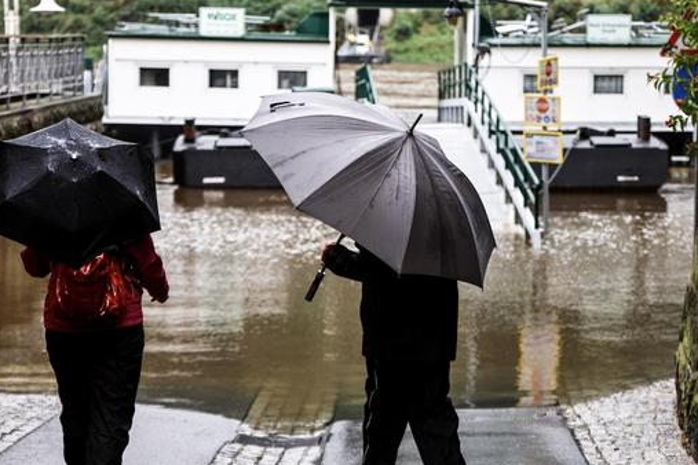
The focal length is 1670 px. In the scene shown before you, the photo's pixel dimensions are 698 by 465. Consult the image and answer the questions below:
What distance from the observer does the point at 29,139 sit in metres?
7.55

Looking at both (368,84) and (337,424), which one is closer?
(337,424)

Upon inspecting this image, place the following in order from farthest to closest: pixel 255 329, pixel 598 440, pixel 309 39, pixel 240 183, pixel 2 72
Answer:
pixel 309 39 > pixel 240 183 > pixel 2 72 > pixel 255 329 > pixel 598 440

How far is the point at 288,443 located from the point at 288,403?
58.1 inches

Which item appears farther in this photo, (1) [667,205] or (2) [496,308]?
(1) [667,205]

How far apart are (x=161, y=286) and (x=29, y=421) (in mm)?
2927

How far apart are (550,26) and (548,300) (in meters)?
28.7

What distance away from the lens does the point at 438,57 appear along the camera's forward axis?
165 feet

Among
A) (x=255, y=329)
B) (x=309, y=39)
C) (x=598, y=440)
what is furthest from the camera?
(x=309, y=39)

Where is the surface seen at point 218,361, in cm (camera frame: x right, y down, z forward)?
(-105, 103, 1340)

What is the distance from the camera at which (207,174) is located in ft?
99.1

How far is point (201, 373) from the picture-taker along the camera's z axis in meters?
12.8

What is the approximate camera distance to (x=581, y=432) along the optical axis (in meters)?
10.0

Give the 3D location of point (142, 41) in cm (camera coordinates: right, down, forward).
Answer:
(-455, -421, 3692)

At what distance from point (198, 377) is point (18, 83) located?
1315 cm

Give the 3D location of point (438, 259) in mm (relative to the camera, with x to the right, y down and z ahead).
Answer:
(388, 116, 7232)

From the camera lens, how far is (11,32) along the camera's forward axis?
30111 millimetres

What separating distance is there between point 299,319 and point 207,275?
10.5 ft

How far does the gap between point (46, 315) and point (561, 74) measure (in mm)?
30084

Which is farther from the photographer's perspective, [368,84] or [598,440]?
[368,84]

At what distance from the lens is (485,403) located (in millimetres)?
11735

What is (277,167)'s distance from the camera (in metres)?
7.42

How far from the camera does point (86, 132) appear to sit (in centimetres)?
766
